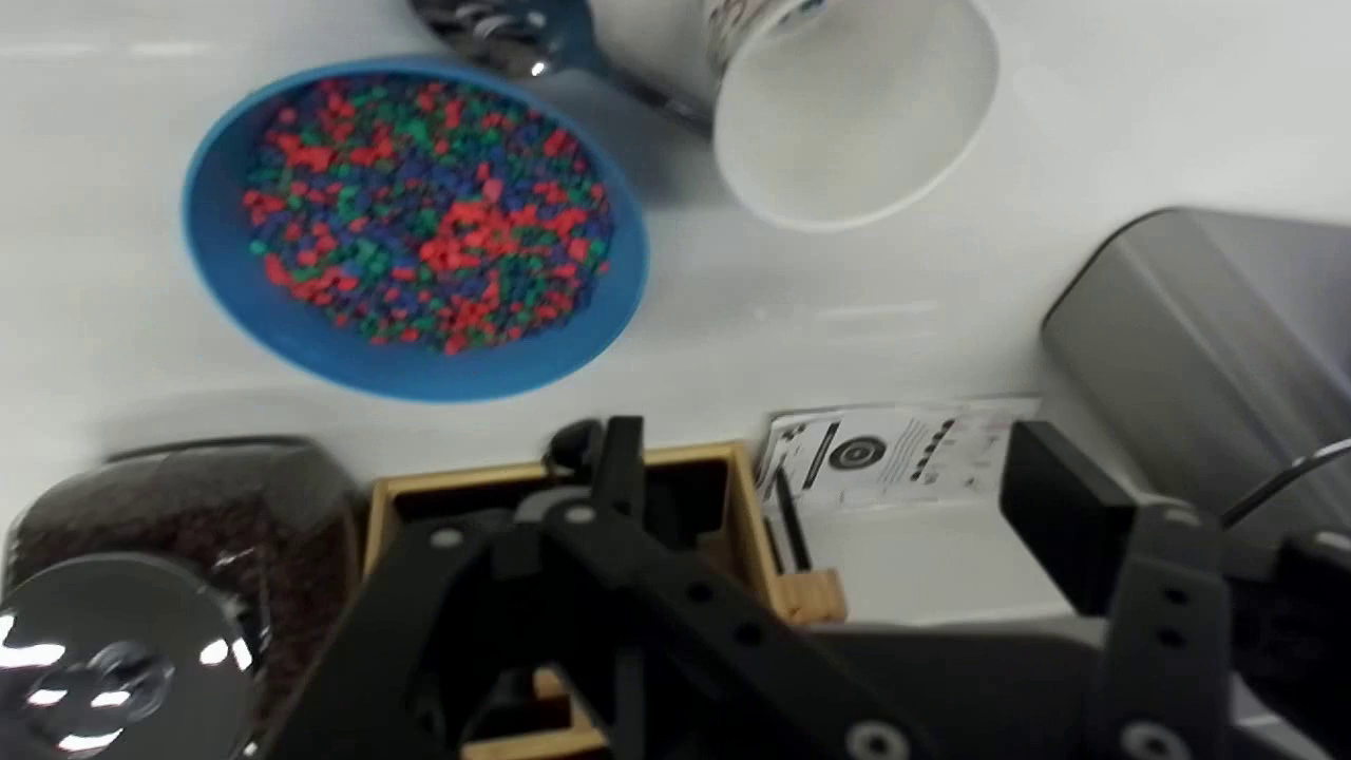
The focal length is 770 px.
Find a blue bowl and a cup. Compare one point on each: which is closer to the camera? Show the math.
Blue bowl: pixel (392, 371), depth ≈ 36.6 cm
Cup: pixel (856, 77), depth ≈ 26.4 cm
Compare the depths: 26.4 < 36.6
Answer: cup
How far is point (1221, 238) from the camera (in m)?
0.418
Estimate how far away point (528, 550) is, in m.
0.117
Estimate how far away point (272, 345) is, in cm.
33.0
